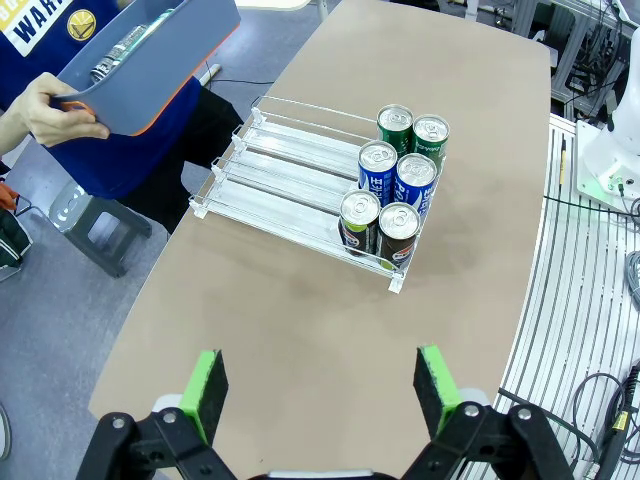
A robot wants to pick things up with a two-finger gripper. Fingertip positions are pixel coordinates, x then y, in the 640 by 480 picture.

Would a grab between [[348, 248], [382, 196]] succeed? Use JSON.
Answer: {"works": true}

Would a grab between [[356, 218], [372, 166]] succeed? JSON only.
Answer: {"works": false, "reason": "finger_hits_object"}

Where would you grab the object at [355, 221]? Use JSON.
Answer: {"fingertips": [[328, 235], [365, 187]]}

